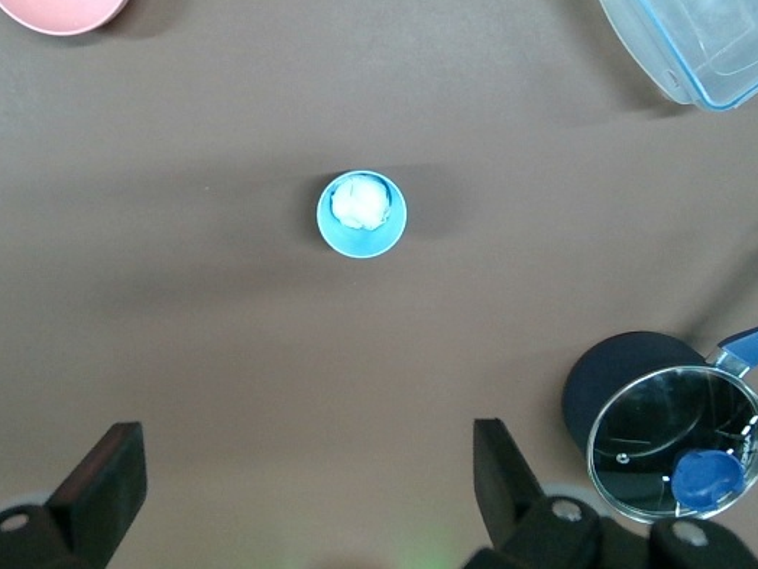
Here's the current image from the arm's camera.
<question>Give the straight-line distance between the upright blue cup located at (362,215) and the tool tip. Report lengths in centimetres.</question>
<answer>39.0</answer>
